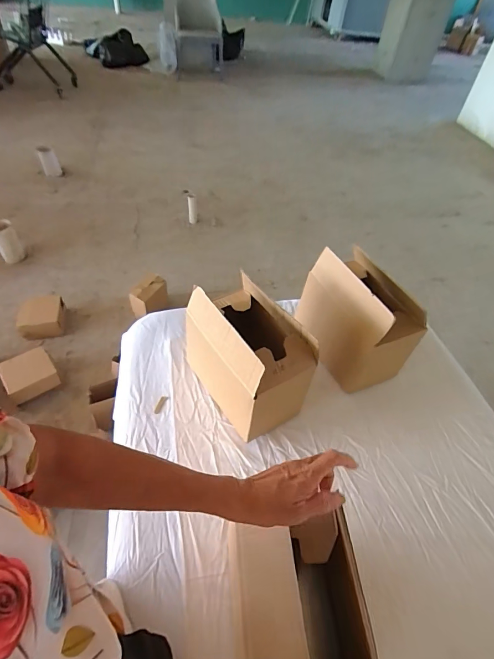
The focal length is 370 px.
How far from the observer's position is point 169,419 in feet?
2.36

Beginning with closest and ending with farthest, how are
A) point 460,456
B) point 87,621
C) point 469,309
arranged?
point 87,621 < point 460,456 < point 469,309

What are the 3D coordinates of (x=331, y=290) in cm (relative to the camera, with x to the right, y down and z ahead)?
(17.5, -8.1, 75.7)

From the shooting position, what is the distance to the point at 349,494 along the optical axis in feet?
2.12

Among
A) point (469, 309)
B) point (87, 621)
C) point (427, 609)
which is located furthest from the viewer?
point (469, 309)

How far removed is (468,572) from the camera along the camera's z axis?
0.58m

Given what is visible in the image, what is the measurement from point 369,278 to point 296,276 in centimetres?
133.9

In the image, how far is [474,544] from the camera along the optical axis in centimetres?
61.1

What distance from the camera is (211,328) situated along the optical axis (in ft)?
2.09

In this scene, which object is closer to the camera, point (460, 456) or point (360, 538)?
point (360, 538)

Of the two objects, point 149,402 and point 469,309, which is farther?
point 469,309

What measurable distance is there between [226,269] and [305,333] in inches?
66.83

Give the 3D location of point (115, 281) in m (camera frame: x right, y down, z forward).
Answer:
(-0.698, -0.254, 1.940)

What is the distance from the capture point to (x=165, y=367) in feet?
2.67

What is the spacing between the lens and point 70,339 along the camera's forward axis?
1.71 meters

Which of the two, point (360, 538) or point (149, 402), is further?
point (149, 402)

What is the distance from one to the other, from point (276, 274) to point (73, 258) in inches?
46.29

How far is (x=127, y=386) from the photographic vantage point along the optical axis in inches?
30.36

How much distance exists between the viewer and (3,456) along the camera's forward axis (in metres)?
0.27

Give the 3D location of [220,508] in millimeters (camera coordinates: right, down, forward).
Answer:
(-26, 179, 365)

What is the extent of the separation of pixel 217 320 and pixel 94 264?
172.4 cm

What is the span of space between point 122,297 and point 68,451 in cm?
162.8

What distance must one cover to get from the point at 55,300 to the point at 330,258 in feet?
4.89
